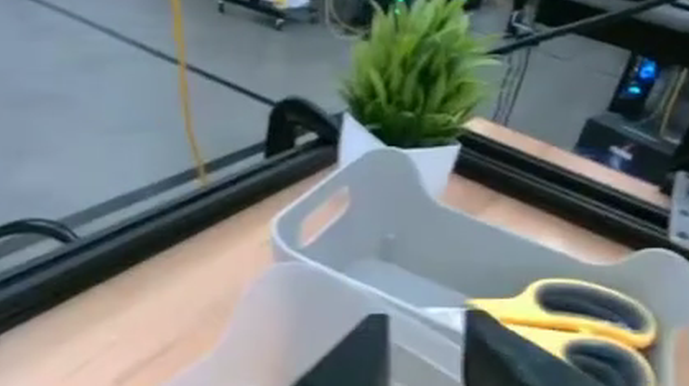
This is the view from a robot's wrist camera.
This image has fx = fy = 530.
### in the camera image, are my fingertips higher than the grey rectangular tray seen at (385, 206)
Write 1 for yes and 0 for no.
0

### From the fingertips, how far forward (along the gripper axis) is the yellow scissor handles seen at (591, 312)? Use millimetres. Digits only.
155

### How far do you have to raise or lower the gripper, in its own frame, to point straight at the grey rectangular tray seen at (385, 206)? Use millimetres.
40 down

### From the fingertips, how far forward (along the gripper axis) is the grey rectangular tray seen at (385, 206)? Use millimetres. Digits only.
222

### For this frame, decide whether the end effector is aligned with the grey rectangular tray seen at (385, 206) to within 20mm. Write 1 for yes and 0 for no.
0

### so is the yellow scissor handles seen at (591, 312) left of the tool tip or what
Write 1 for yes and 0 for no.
0

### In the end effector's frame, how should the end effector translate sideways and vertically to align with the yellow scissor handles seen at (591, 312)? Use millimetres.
105 to the right; 79 down

